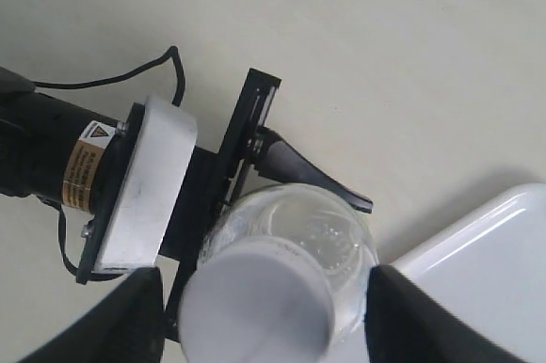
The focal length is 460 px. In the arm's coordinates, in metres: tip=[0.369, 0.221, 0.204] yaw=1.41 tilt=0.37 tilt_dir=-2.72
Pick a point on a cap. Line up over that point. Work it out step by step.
Cap: at (255, 320)
Going straight down, the gripper lands at: (266, 301)
Gap right in the picture ≈ -0.002 m
Gap up in the picture ≈ -0.001 m
Picture right, in the arm's axes = (cos(yaw), sin(yaw)) = (cos(1.41), sin(1.41)) = (0.160, 0.987)
Picture up, in the arm's axes = (-sin(yaw), cos(yaw)) = (-0.987, 0.160)
Move = gap right × picture right + gap up × picture up = -0.002 × (0.160, 0.987) + (-0.001) × (-0.987, 0.160) = (0.001, -0.002) m
Goal = tip + move = (0.369, 0.221) + (0.001, -0.002) = (0.370, 0.219) m
Distance to move = √(0.001² + (-0.002)²) = 0.002 m
Lined up to begin with (within 0.02 m)? 0.002 < 0.02, so yes
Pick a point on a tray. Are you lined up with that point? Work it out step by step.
Tray: at (498, 247)
Going straight down, the gripper lands at: (266, 301)
Gap right in the picture ≈ 0.118 m
Gap up in the picture ≈ -0.024 m (as if seen from straight overhead; perspective puts the point's pixel above the landing spot)
Picture right, in the arm's axes = (cos(yaw), sin(yaw)) = (cos(1.41), sin(1.41)) = (0.160, 0.987)
Picture up, in the arm's axes = (-sin(yaw), cos(yaw)) = (-0.987, 0.160)
Move = gap right × picture right + gap up × picture up = 0.118 × (0.160, 0.987) + (-0.024) × (-0.987, 0.160) = (0.043, 0.113) m
Goal = tip + move = (0.369, 0.221) + (0.043, 0.113) = (0.412, 0.334) m
Distance to move = √(0.043² + 0.113²) = 0.121 m
Lined up (within 0.02 m)? 0.121 ≥ 0.02, so no
